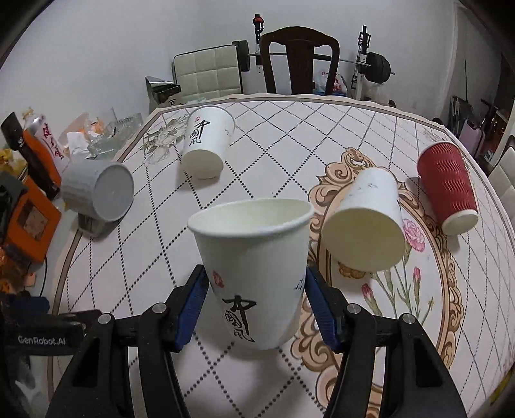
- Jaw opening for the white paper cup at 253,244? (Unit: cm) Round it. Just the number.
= 5
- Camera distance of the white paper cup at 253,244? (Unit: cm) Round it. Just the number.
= 8
